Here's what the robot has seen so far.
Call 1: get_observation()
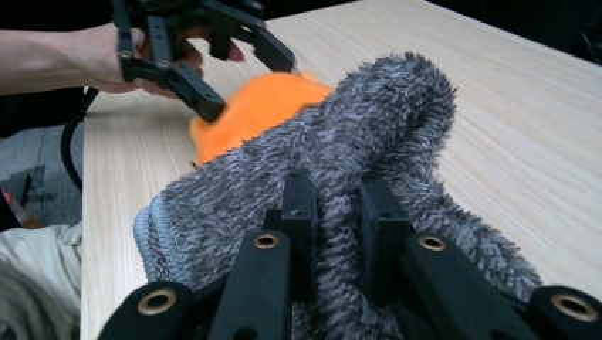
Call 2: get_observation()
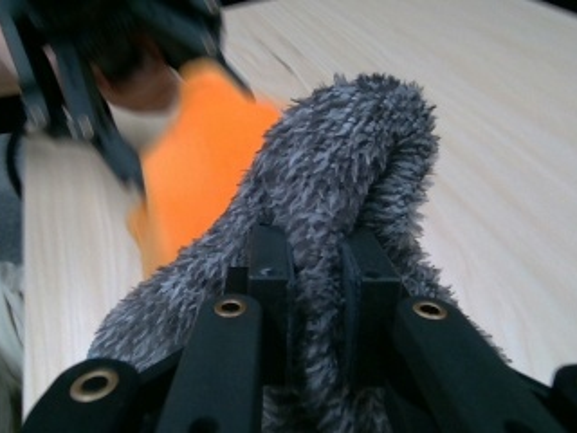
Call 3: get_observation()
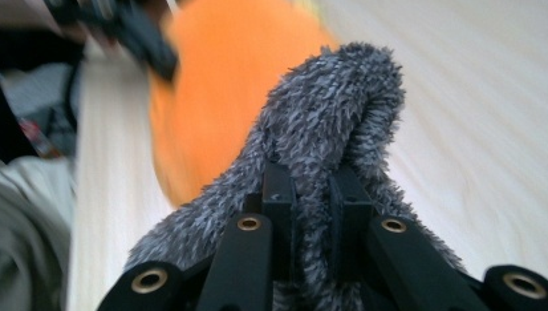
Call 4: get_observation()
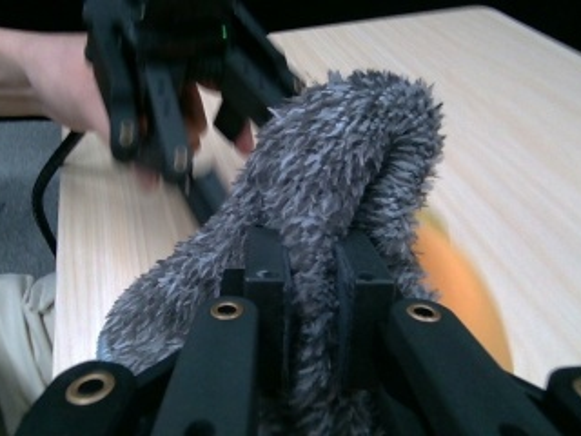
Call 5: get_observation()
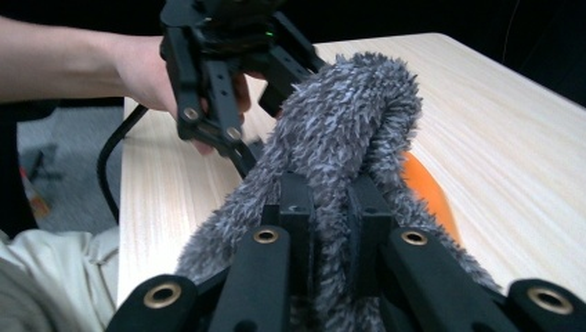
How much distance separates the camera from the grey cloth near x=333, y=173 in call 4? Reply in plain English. 3.1 in or so.
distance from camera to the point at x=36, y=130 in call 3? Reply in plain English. 41.1 in or so.
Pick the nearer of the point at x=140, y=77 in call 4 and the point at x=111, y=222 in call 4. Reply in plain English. The nearer one is the point at x=140, y=77 in call 4.
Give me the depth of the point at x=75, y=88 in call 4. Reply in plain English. I'd estimate 8.8 in.
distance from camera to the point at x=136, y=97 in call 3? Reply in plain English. 10.4 in.
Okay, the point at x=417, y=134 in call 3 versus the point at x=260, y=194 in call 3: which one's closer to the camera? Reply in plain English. The point at x=260, y=194 in call 3 is closer to the camera.
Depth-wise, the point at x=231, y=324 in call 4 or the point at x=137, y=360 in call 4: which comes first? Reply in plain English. The point at x=231, y=324 in call 4 is closer.
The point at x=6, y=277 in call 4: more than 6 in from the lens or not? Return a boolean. True
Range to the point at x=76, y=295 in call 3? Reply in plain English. It's roughly 6.4 in from the lens.
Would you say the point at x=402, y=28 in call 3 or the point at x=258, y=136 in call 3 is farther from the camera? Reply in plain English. Farther: the point at x=402, y=28 in call 3
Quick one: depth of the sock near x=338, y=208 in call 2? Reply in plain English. 3.4 in.
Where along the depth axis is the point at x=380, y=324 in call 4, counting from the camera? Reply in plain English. The depth is 2.8 in.
